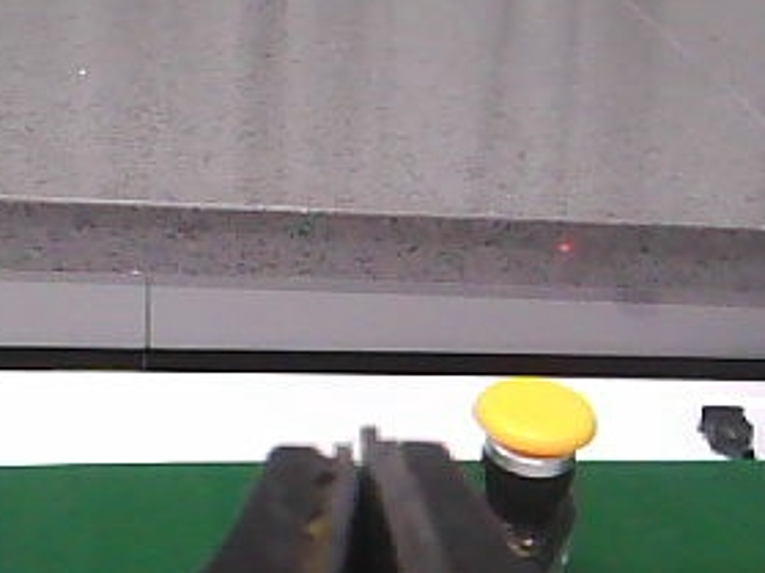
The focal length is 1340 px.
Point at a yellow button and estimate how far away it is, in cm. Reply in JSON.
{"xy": [533, 418], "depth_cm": 43.2}
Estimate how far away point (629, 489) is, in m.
0.513
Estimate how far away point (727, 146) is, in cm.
79.9
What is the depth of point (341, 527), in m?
0.103
